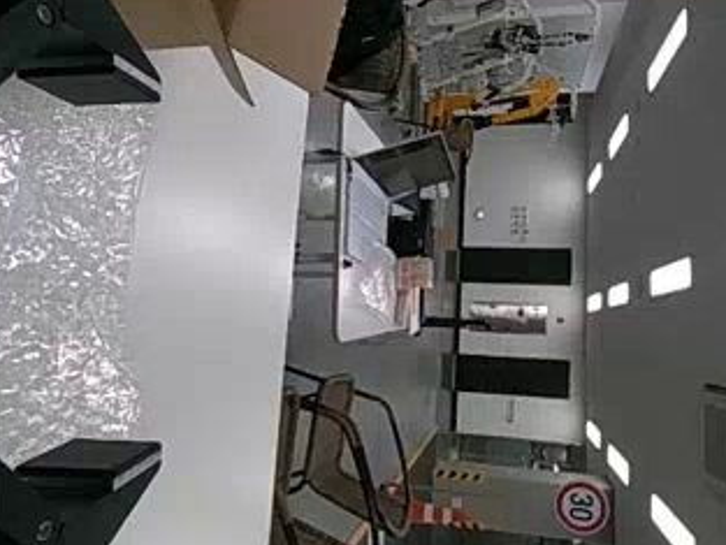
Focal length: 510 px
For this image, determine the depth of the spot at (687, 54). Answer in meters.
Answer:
About 4.709 m
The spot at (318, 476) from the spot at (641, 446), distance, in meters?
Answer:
About 5.509 m
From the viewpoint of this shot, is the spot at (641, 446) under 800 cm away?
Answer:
Yes
